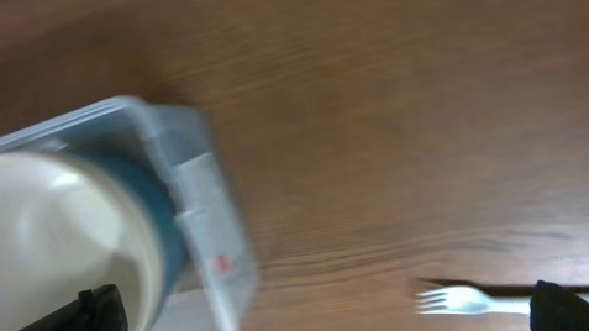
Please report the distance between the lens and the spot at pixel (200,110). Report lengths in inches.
~13.3 inches
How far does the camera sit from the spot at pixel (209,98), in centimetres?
~33.3 centimetres
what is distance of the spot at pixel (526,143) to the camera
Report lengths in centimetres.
~29.0 centimetres
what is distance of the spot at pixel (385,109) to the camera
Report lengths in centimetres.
~30.6 centimetres
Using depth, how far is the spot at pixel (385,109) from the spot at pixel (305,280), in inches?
~6.4 inches
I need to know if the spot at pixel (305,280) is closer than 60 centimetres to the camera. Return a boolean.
True
